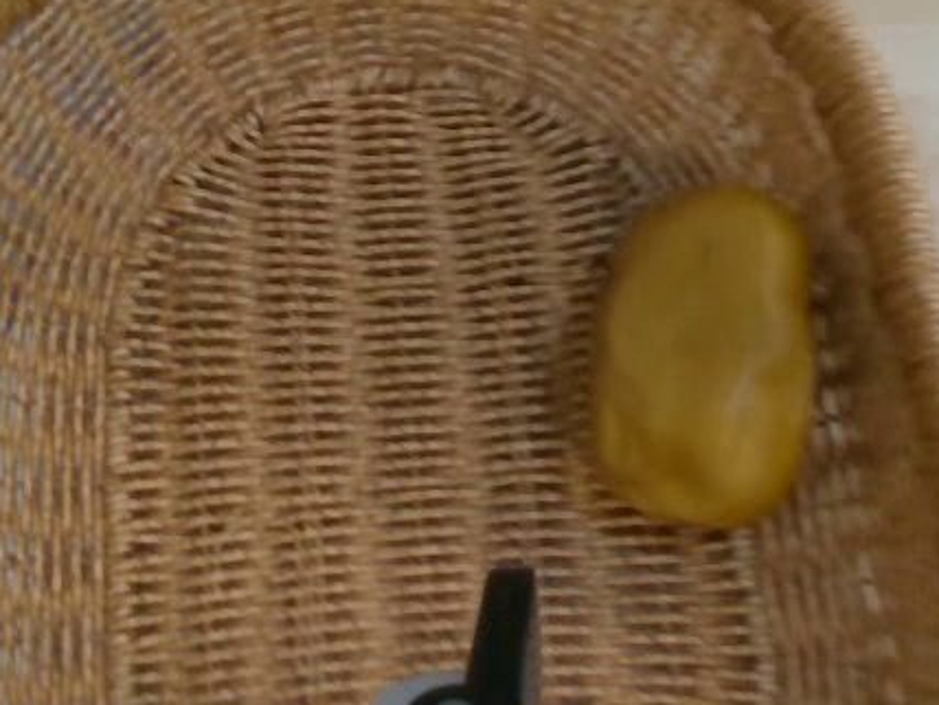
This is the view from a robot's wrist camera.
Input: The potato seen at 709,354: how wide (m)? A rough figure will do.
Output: The real width of the potato seen at 709,354 is roughly 0.05 m.
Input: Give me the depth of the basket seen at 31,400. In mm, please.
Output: Along the camera's viewing axis, the basket seen at 31,400 is 361 mm out.
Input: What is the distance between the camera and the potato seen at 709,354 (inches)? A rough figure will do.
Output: Seen from the camera, the potato seen at 709,354 lies at a depth of 13 in.
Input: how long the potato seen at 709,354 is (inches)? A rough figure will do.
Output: Measured along its longest side, the potato seen at 709,354 is about 3 in.
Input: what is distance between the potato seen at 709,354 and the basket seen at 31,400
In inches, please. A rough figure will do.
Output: distance from the potato seen at 709,354 to the basket seen at 31,400 is roughly 7 in
